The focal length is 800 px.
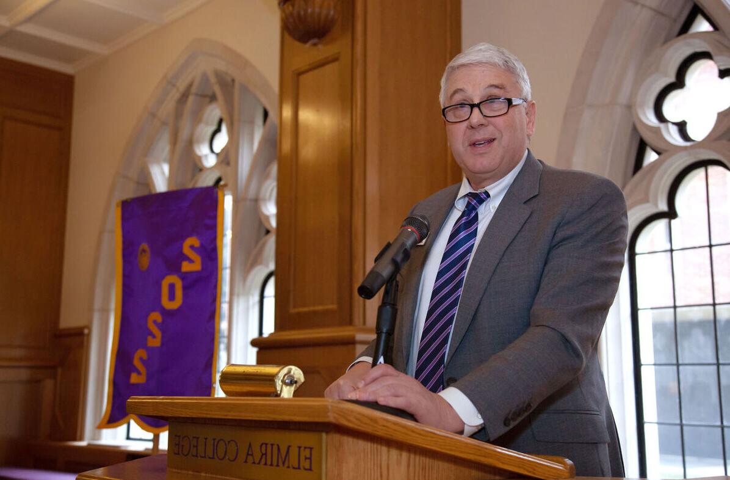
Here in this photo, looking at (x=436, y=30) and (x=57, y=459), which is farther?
(x=57, y=459)

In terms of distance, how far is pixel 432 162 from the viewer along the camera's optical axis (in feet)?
12.3

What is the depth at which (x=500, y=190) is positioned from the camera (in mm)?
1843

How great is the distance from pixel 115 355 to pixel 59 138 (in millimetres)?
2641

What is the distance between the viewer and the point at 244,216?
18.0 feet

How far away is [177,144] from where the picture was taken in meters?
6.18

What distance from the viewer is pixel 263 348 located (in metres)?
3.87

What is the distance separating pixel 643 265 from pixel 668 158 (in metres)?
0.47

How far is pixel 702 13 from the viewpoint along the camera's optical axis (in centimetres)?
329

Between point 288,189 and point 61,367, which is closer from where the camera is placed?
point 288,189

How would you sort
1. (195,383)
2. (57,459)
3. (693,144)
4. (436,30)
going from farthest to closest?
1. (57,459)
2. (195,383)
3. (436,30)
4. (693,144)

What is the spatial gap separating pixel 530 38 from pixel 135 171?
12.7 feet

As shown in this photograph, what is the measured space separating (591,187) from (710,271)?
1.79 meters

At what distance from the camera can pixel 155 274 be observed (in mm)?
5199

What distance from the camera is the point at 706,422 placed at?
10.2 feet

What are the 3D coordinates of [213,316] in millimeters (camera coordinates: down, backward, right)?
(451, -4758, -901)

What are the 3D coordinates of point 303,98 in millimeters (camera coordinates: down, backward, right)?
(-697, -3949, -305)

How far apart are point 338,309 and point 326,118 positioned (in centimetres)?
92

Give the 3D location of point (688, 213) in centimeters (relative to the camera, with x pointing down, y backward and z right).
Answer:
(-11, -331, 134)

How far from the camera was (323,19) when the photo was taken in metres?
3.71

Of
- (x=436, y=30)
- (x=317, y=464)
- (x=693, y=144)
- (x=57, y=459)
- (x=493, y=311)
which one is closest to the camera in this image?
(x=317, y=464)

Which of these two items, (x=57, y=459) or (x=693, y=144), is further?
(x=57, y=459)

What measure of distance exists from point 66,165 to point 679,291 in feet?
18.3
